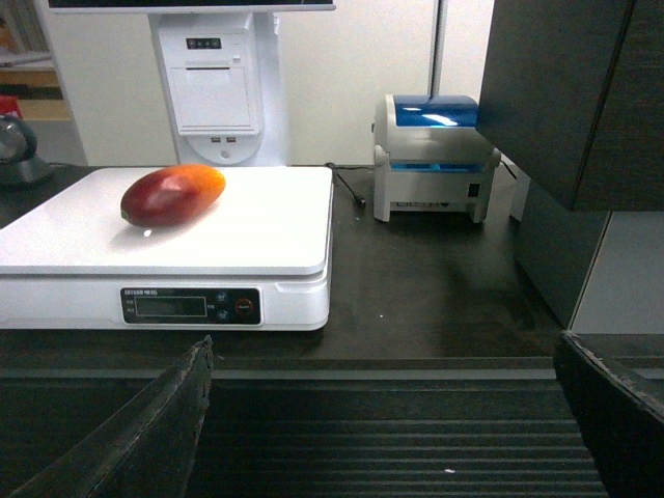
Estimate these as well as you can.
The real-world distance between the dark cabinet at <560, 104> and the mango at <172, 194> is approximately 35.7 cm.
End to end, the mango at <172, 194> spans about 11.1 cm.
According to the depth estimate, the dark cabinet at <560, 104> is 32.1 cm from the camera.
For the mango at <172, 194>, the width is 6.4 cm.
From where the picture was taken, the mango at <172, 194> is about 42.0 cm away.
